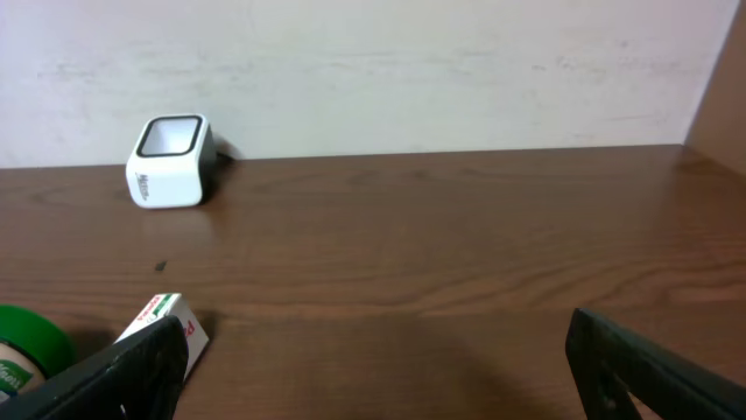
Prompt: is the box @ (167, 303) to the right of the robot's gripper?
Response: No

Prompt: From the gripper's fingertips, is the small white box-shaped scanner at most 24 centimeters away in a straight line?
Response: No

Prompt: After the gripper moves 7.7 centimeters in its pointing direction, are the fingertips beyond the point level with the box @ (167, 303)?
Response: No

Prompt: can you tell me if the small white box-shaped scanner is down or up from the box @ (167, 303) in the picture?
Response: Up

